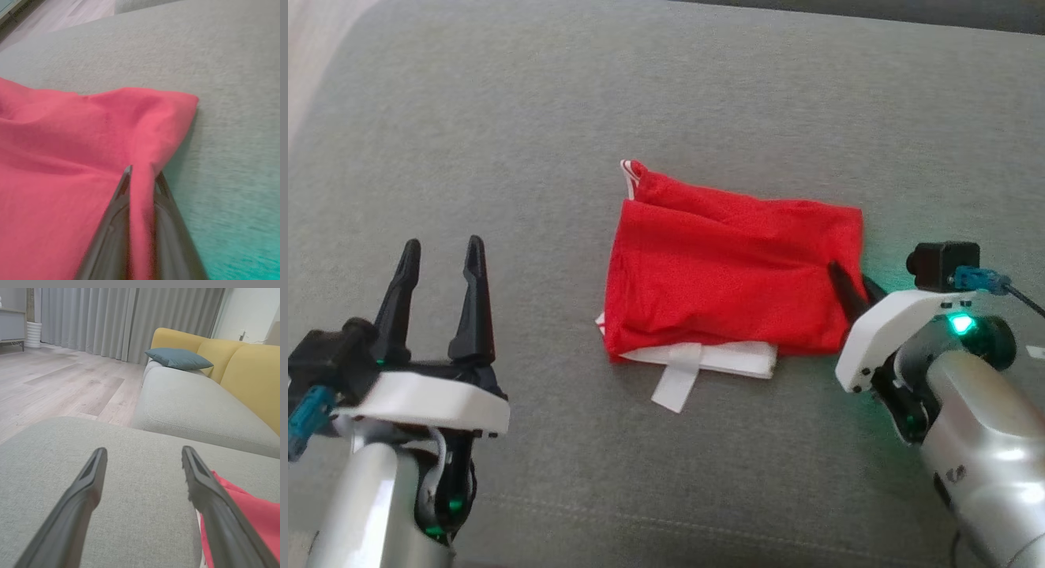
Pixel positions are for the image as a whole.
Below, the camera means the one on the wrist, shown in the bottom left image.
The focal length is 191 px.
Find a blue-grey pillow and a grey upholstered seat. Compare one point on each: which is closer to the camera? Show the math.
Blue-grey pillow: pixel (180, 359), depth: about 161.8 cm
Grey upholstered seat: pixel (42, 482), depth: about 26.2 cm
Comparison: 26.2 < 161.8
Closer to the camera: grey upholstered seat
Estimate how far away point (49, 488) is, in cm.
25.4
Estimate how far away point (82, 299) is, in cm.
319.6
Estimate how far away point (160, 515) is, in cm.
24.5
